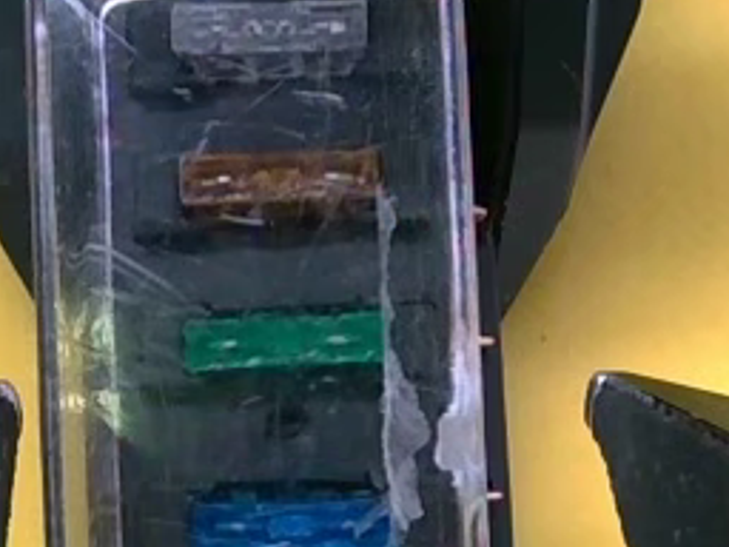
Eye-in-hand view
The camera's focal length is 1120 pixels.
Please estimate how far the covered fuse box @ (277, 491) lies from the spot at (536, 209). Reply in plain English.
A straight line from the covered fuse box @ (277, 491) to the spot at (536, 209) would be 4 centimetres long.
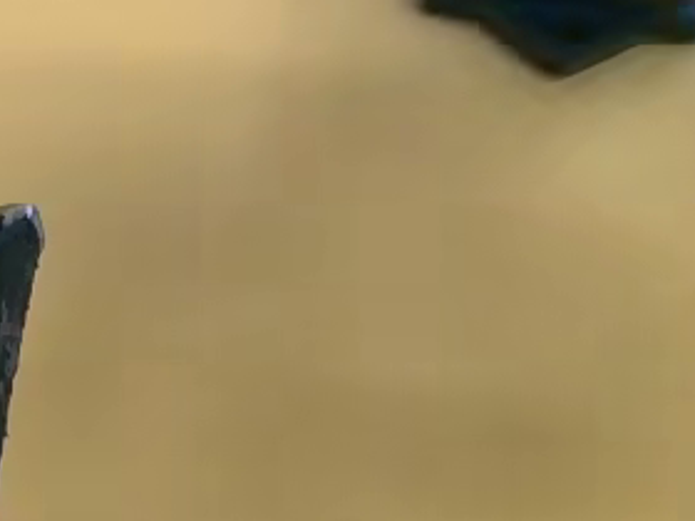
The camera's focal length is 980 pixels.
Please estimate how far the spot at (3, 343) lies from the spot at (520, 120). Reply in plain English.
A straight line from the spot at (3, 343) to the spot at (520, 120) would be 11 centimetres long.
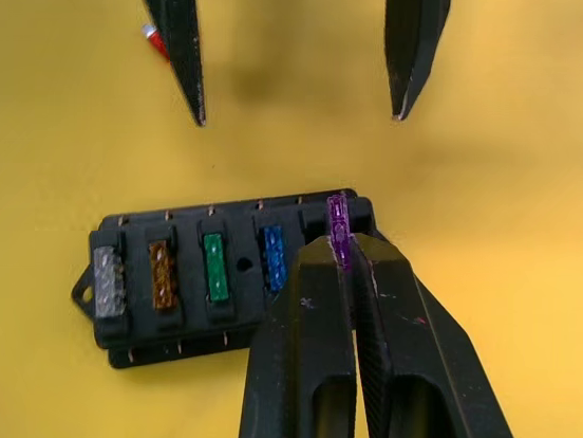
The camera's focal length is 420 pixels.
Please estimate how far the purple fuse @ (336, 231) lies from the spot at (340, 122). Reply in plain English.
A straight line from the purple fuse @ (336, 231) to the spot at (340, 122) would be 8 centimetres long.
